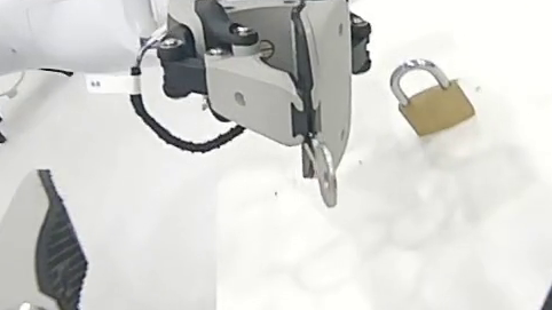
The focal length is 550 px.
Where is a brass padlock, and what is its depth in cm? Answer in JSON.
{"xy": [443, 106], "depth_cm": 38.6}
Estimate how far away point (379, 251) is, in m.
0.364
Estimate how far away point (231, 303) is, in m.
0.423
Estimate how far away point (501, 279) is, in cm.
29.9
